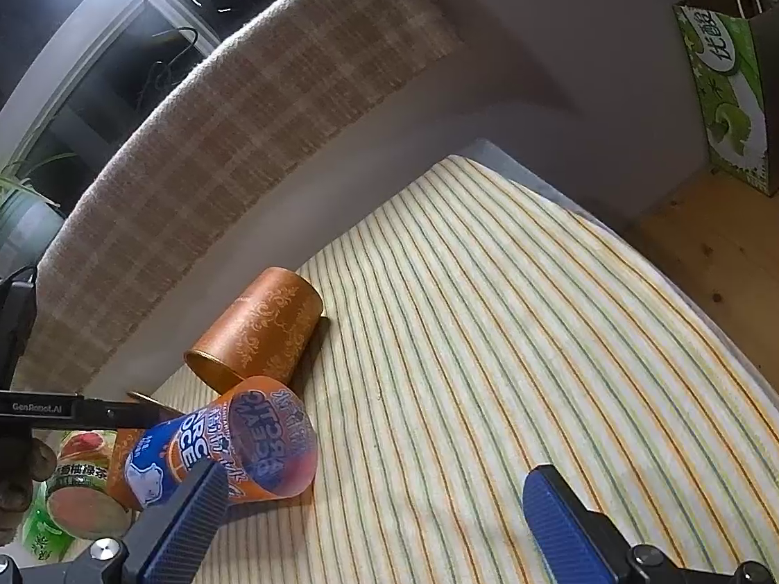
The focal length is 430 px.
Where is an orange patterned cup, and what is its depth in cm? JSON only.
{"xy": [261, 334], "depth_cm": 25.6}
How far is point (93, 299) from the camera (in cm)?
38.2
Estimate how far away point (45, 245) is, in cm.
45.5
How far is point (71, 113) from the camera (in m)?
0.818
